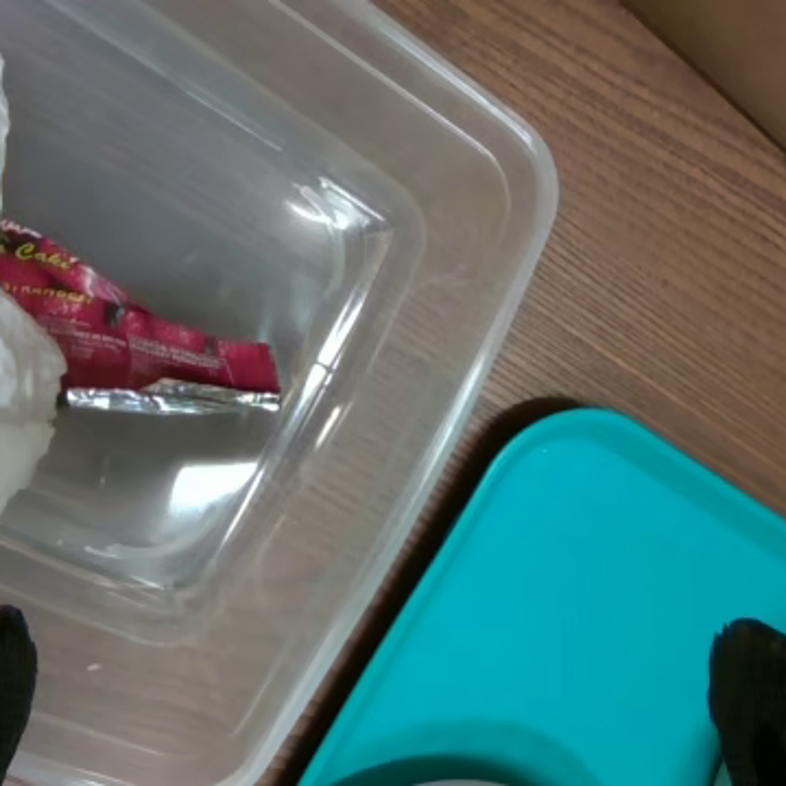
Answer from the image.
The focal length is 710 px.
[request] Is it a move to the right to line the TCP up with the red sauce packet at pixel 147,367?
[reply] No.
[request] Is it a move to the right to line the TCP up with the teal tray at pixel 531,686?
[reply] Yes.
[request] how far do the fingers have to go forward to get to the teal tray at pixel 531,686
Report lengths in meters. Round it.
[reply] 0.15
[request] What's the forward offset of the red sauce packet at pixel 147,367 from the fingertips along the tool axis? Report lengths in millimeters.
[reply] 128
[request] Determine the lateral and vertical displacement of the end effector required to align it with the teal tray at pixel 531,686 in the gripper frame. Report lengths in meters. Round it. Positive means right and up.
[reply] (0.07, -0.18)
